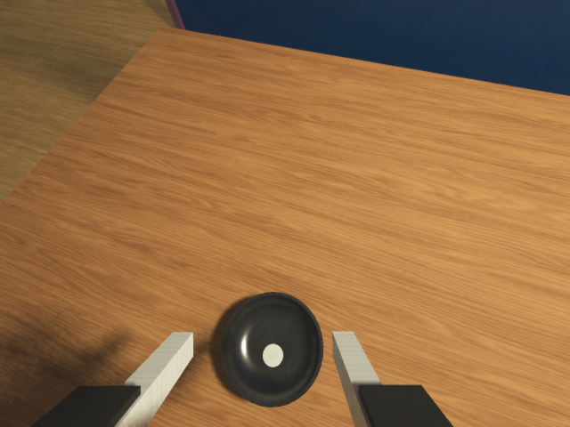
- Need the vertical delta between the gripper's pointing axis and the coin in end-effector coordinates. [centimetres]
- Down by 6.9 cm.
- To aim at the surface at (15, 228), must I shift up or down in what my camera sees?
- Up.
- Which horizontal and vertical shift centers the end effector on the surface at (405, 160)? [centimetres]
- Right by 16.5 cm, up by 13.2 cm.
